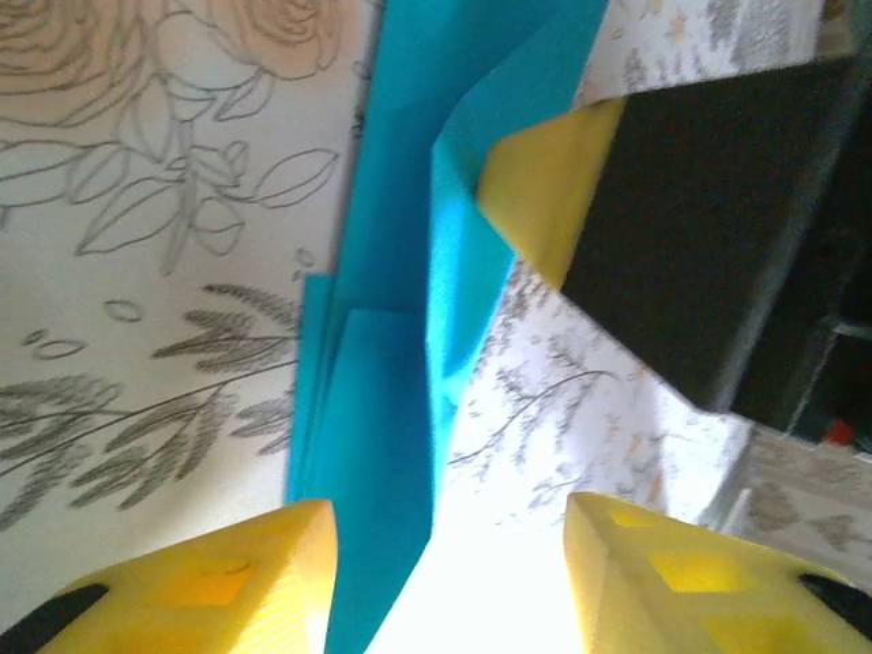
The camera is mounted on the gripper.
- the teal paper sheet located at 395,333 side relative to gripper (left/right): left
